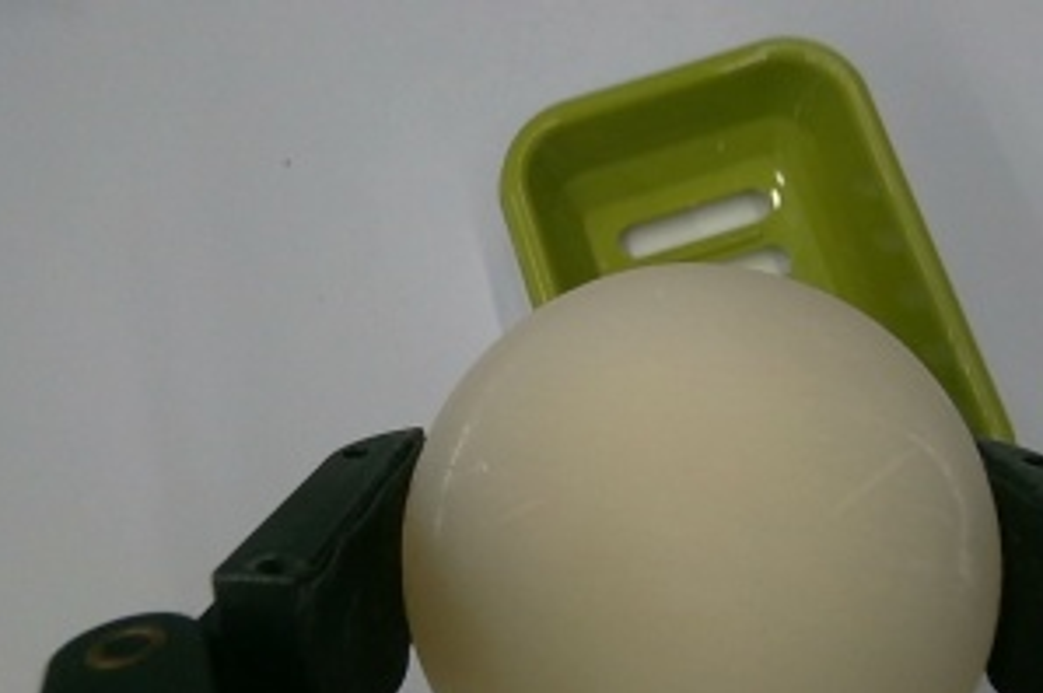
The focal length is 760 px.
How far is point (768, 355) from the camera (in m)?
0.077
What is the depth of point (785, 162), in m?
0.210
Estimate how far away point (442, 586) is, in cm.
8.0
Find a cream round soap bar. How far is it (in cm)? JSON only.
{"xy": [705, 551], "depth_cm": 7.5}
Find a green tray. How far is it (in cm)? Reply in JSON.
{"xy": [719, 162], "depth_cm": 21.0}
